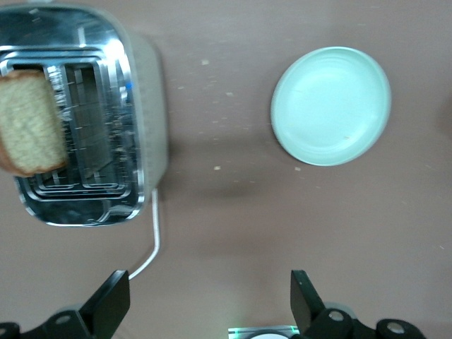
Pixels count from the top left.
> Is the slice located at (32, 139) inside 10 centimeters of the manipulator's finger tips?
nope
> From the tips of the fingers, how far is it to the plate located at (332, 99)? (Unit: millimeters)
~412 millimeters
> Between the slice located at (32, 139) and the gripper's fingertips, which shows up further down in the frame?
the gripper's fingertips
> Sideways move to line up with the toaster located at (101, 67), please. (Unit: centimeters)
left 12.2 centimeters
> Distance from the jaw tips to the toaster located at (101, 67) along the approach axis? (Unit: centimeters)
~13.3 centimeters
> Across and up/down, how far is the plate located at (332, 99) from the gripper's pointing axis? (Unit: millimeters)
right 191 millimeters; up 162 millimeters
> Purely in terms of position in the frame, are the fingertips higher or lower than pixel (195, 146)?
lower
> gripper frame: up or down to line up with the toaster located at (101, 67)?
up
